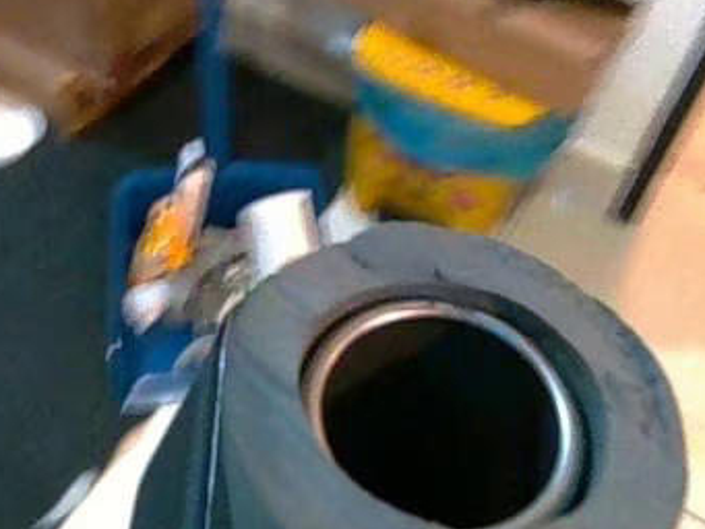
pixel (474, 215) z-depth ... 103.8 cm
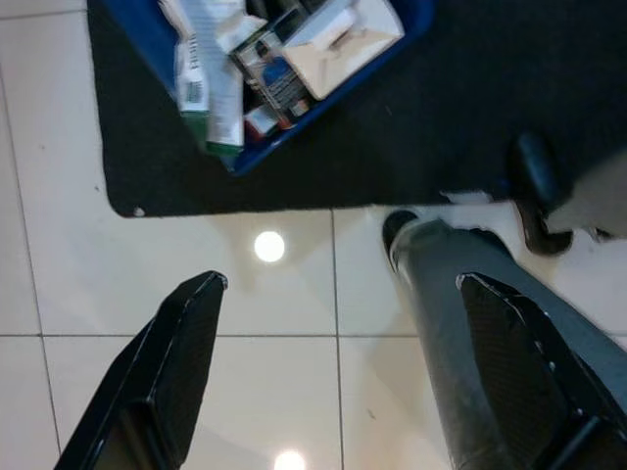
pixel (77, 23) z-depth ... 65.2 cm
